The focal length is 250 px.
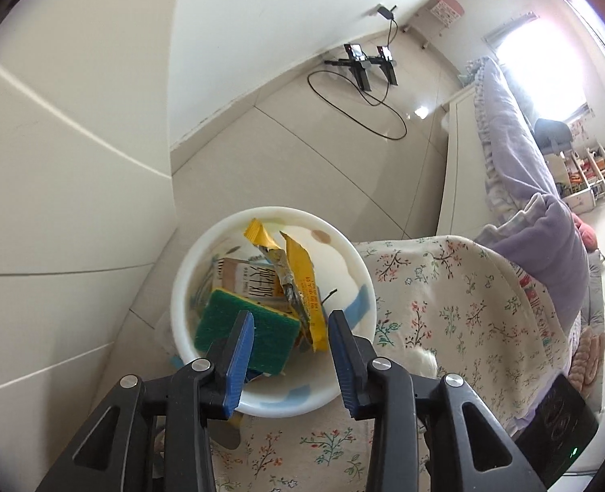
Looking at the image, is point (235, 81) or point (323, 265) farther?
point (235, 81)

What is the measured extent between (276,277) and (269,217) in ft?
0.197

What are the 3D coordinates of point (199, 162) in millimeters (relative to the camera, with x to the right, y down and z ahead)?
(-213, -177, 464)

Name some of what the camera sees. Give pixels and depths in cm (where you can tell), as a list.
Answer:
- floral cloth [453,305]: 25.6 cm
- milk carton [255,283]: 22.2 cm
- yellow wrapper [304,281]: 19.7 cm
- green sponge [259,337]
- white basin [273,402]: 16.5 cm

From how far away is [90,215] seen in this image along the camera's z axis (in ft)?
0.417

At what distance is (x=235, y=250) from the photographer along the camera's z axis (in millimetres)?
227

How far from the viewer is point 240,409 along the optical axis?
146 mm

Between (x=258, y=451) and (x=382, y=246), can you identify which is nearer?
(x=258, y=451)

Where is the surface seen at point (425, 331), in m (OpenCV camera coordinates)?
(0.129, 0.088, 0.224)

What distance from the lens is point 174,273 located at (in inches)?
15.59

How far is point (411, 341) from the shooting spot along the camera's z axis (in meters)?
0.212

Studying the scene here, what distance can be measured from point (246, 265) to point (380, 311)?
0.140m

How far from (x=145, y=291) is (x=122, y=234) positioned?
0.703 ft

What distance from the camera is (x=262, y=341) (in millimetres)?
186

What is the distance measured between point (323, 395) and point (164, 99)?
10.13 inches

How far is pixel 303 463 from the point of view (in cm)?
14.5

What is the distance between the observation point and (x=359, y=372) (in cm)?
7.3

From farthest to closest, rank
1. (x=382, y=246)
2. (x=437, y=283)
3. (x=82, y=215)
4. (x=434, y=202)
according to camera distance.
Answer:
(x=434, y=202) > (x=382, y=246) > (x=437, y=283) > (x=82, y=215)
